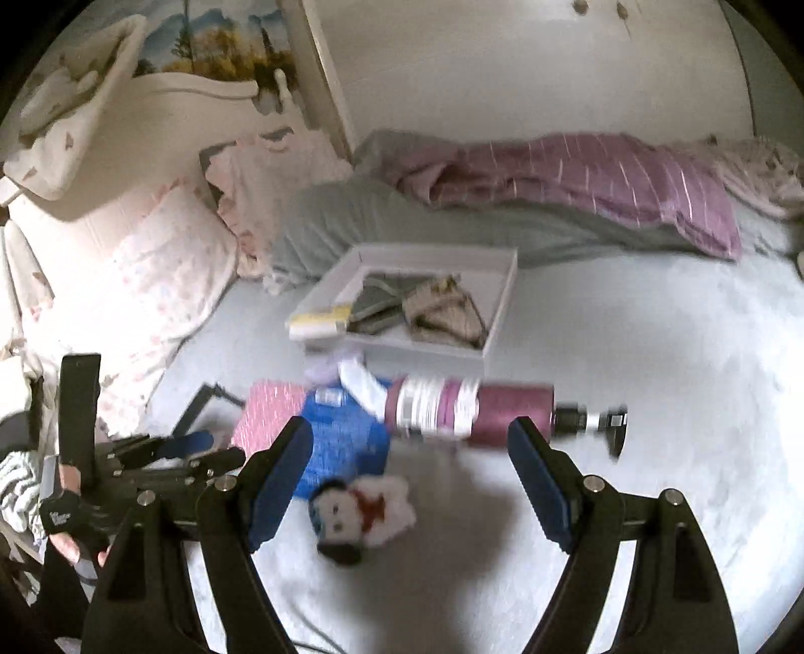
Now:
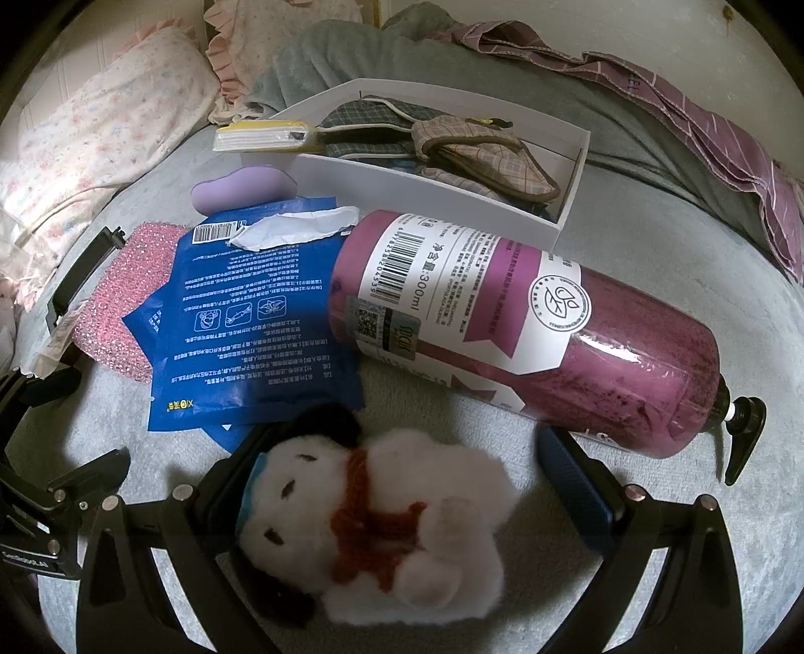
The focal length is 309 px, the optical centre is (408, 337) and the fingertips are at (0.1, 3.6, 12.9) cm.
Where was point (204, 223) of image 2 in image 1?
[319, 391]
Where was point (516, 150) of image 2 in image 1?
[462, 304]
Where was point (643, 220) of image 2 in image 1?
[565, 300]
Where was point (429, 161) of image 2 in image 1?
[416, 324]
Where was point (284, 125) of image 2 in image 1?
[331, 318]
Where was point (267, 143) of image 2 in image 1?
[326, 333]
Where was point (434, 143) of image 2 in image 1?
[416, 316]
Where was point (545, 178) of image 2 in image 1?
[479, 320]
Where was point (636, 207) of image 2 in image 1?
[561, 289]
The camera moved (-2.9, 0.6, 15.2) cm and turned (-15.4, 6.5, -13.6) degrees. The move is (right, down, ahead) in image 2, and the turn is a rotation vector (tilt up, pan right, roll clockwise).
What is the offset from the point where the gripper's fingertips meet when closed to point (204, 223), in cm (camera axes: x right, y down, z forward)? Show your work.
In image 1: (319, 391)
Lens distortion: too large to triangulate
Depth by eye ≈ 14.3 cm
Right of the camera ≈ -12.0 cm
Down from the camera ≈ -6.7 cm
From the fingertips = (right, down, depth) − fingertips = (-12.0, -6.7, 14.3) − (0.1, 3.6, 12.9) = (-12.1, -10.3, 1.4) cm
If I closed now, would that point be between the fingertips? no
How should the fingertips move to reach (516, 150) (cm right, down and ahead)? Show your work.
In image 1: (462, 304)
Lens distortion: too large to triangulate
Depth by eye ≈ 15.1 cm
Right of the camera ≈ 6.4 cm
Down from the camera ≈ -11.1 cm
From the fingertips = (right, down, depth) − fingertips = (6.4, -11.1, 15.1) − (0.1, 3.6, 12.9) = (6.3, -14.7, 2.2) cm
If I closed now, would that point be between the fingertips? no
